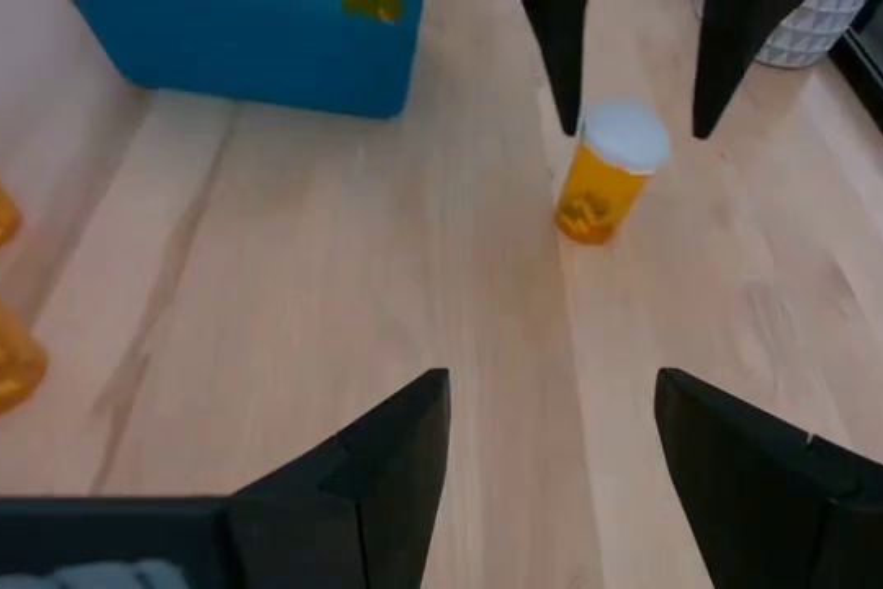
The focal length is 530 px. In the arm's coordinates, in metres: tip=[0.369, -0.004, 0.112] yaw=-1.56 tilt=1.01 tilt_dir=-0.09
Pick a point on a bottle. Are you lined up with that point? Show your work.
Bottle: pixel (10, 354)
Where the gripper would land if lowered straight down: (475, 530)
Offset right in the picture: about -0.176 m
Offset up in the picture: about 0.047 m
Picture right, in the arm's axes = (cos(yaw), sin(yaw)) = (cos(-1.56), sin(-1.56)) = (0.011, -1.000)
Picture up, in the arm's axes = (-sin(yaw), cos(yaw)) = (1.000, 0.011)
Move = offset right * picture right + offset up * picture up = -0.176 * (0.011, -1.000) + 0.047 * (1.000, 0.011) = (0.045, 0.177) m
New position = tip + move = (0.369, -0.004) + (0.045, 0.177) = (0.414, 0.173) m
Distance to move = sqrt(0.045^2 + 0.177^2) = 0.183 m
Lined up (within 0.02 m)? 0.183 >= 0.02, so no
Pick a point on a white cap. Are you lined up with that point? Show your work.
White cap: pixel (623, 131)
Where the gripper would land if lowered straight down: (475, 530)
Offset right in the picture: about 0.058 m
Offset up in the picture: about 0.170 m
Picture right, in the arm's axes = (cos(yaw), sin(yaw)) = (cos(-1.56), sin(-1.56)) = (0.011, -1.000)
Picture up, in the arm's axes = (-sin(yaw), cos(yaw)) = (1.000, 0.011)
Move = offset right * picture right + offset up * picture up = 0.058 * (0.011, -1.000) + 0.170 * (1.000, 0.011) = (0.171, -0.056) m
New position = tip + move = (0.369, -0.004) + (0.171, -0.056) = (0.540, -0.060) m
Distance to move = sqrt(0.171^2 + (-0.056)^2) = 0.180 m
Lined up (within 0.02 m)? 0.180 >= 0.02, so no
